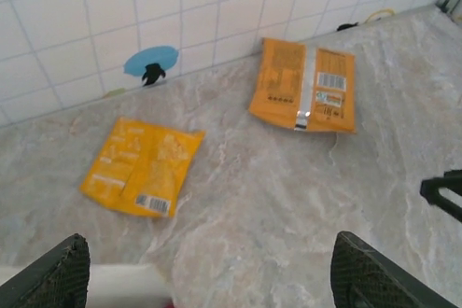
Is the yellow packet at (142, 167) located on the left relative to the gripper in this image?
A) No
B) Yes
B)

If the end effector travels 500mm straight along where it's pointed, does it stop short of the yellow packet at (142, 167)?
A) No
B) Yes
A)

